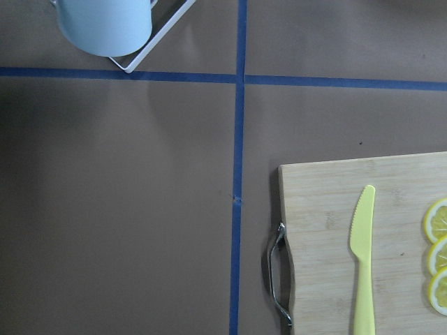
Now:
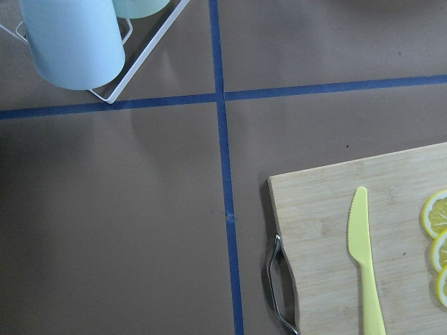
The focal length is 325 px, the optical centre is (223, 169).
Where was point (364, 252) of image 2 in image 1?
[364, 249]
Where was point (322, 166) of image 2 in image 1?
[334, 160]
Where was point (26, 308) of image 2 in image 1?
[25, 268]
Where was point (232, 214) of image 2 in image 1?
[239, 198]
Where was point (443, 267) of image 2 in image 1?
[438, 271]
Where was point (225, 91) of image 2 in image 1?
[246, 73]
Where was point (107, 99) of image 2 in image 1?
[125, 68]
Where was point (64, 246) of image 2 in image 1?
[69, 212]
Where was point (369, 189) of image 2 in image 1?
[377, 188]
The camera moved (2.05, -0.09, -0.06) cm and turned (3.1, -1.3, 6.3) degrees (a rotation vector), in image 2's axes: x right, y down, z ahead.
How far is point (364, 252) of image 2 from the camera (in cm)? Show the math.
Match in image 1: (364, 249)
Lens distortion: small
Corrected for the turn = (364, 249) rotated by (-3.1, 1.3, -6.3) degrees = (384, 252)
Disparity in x = 384 - 364 = 20 px
Pixels from centre = 384 - 223 = 161 px
Depth = (focal length * move right - pixels from centre * move ahead) / disparity = (325 * 2.05 - 161 * (-0.06)) / 20 = (666.25 - (-9.66)) / 20 = 675.91 / 20 = 33.8 cm
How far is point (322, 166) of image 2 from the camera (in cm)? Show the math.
Match in image 1: (334, 160)
Lens distortion: small
Corrected for the turn = (334, 160) rotated by (-3.1, 1.3, -6.3) degrees = (341, 165)
Disparity in x = 341 - 322 = 19 px
Pixels from centre = 341 - 223 = 118 px
Depth = (focal length * move right - pixels from centre * move ahead) / disparity = (325 * 2.05 - 118 * (-0.06)) / 19 = (666.25 - (-7.08)) / 19 = 673.33 / 19 = 35.4 cm
